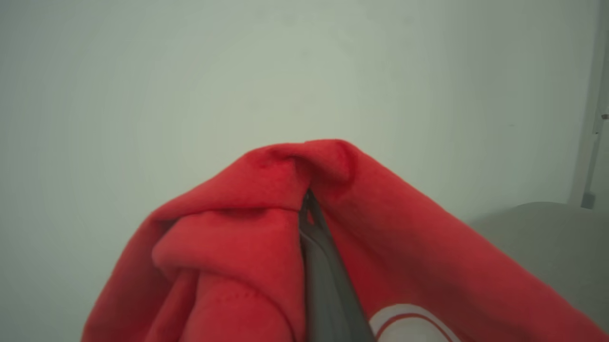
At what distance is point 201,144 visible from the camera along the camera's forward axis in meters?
0.35

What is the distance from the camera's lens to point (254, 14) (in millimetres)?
325

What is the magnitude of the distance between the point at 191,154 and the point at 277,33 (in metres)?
0.22

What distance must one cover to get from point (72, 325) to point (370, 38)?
0.70 metres

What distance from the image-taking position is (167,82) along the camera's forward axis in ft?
1.04

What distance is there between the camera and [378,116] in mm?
431

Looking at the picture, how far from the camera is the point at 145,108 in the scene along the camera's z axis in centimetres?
31.7

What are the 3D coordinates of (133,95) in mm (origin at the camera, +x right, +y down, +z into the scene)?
(-234, -127, 308)

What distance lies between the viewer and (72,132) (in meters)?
0.30

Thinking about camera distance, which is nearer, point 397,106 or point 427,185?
point 397,106

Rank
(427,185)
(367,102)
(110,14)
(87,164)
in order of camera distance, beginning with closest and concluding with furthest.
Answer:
(110,14) < (87,164) < (367,102) < (427,185)

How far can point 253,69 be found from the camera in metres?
0.35

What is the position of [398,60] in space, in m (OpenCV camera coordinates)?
(0.168, -0.231, 0.413)

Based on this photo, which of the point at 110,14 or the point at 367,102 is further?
the point at 367,102

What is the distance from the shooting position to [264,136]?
377 mm

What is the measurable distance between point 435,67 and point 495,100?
0.825 ft

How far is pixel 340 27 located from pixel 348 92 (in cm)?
9.9

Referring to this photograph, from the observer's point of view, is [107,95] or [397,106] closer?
[107,95]

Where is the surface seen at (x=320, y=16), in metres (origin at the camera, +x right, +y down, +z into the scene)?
(0.024, -0.264, 0.350)

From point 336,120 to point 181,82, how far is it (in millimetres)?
247

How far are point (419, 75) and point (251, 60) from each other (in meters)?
0.31

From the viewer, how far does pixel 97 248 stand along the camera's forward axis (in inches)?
13.62

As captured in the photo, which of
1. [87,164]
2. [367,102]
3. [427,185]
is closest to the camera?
[87,164]
